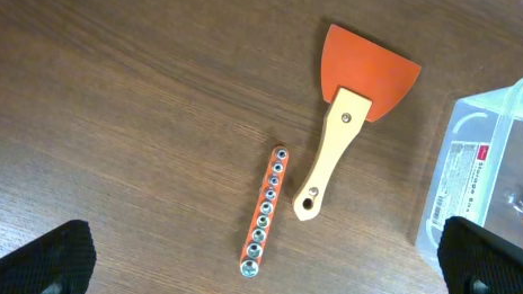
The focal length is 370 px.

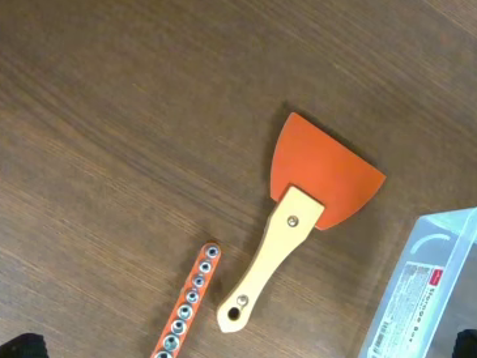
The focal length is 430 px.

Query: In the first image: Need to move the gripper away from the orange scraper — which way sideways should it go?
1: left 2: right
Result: 1
